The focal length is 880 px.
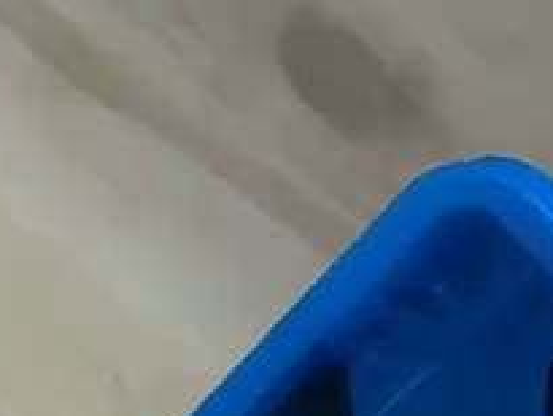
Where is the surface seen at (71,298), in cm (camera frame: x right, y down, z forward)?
(-4.5, 2.0, 20.0)

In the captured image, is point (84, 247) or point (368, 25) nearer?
point (368, 25)

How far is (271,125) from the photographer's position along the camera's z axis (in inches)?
6.93

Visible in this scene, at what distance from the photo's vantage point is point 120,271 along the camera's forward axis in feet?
0.64

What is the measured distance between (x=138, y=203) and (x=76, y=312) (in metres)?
0.03

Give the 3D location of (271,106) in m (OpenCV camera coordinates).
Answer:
(-0.001, -0.020, 0.176)

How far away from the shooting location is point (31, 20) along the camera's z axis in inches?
7.76

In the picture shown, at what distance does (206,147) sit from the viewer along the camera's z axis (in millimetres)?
182

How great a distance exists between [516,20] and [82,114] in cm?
9.4

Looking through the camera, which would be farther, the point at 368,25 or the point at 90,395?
the point at 90,395

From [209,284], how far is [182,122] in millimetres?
34

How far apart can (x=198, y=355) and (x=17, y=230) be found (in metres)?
0.05

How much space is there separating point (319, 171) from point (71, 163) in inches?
2.28

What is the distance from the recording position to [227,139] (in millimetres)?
180

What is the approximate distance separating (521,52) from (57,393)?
127mm

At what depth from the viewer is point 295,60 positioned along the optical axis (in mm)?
173

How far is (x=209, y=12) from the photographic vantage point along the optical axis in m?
0.18

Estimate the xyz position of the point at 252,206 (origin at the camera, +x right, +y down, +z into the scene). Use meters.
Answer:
(-0.004, 0.000, 0.179)

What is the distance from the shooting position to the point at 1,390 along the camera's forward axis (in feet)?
0.69

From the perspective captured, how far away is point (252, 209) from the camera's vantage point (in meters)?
0.18
